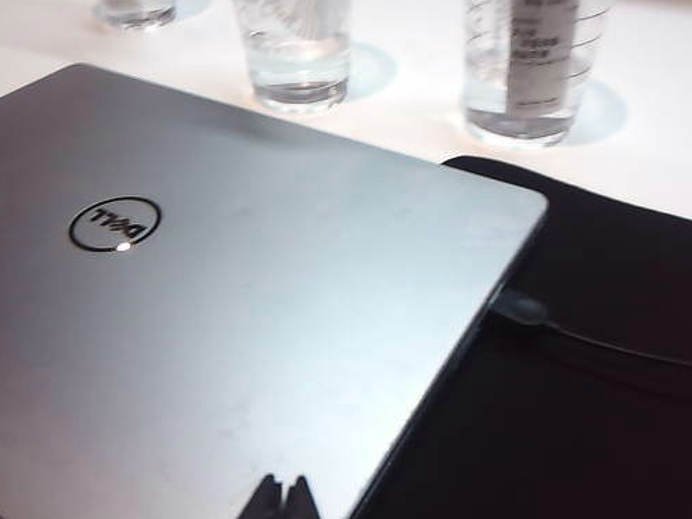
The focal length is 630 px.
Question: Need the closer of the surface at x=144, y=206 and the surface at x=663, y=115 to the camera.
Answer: surface at x=144, y=206

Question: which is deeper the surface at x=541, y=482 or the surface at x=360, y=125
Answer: surface at x=360, y=125

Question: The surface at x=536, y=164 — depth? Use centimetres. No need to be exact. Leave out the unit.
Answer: 35

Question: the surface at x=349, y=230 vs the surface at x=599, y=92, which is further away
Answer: surface at x=599, y=92

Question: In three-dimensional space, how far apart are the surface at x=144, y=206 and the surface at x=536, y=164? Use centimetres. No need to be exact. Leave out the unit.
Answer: 21

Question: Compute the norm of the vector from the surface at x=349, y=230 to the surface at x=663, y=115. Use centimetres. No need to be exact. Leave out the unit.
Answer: 24

